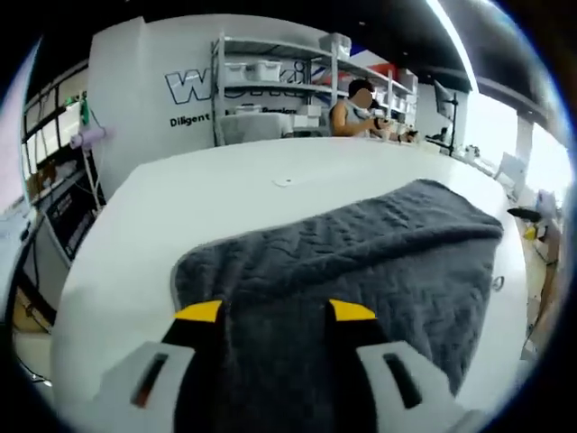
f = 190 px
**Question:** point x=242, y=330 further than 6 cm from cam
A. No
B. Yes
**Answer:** B

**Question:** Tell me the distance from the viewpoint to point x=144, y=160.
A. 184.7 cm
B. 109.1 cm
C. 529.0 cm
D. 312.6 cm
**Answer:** A

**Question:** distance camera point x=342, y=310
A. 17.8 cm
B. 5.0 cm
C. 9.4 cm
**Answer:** C

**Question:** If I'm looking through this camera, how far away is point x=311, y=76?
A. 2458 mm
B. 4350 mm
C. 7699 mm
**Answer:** A

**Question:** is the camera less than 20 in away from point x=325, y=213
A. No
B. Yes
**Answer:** B

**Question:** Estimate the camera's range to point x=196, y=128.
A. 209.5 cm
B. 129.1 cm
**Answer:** A

